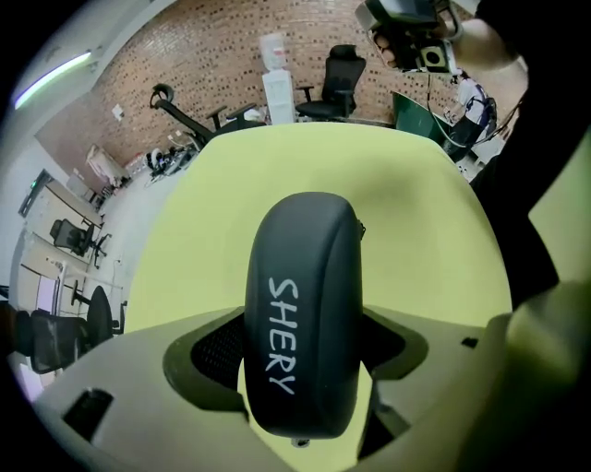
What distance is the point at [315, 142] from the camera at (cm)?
I'd say 25.1 cm.
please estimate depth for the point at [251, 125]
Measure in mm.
Looks like 992 mm.
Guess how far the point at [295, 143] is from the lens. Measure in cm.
25.6 cm or so.
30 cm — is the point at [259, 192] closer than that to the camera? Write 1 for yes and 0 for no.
1
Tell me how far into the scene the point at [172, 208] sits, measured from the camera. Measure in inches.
It's roughly 8.7 in from the lens.
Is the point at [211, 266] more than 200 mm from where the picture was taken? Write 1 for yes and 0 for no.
0
